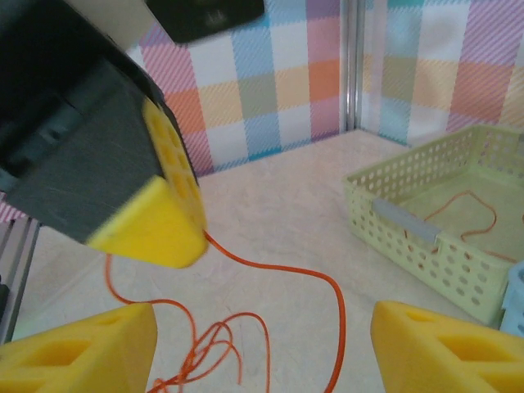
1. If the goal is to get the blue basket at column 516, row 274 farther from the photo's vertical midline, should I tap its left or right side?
left
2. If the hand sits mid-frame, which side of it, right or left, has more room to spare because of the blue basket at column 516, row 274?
left
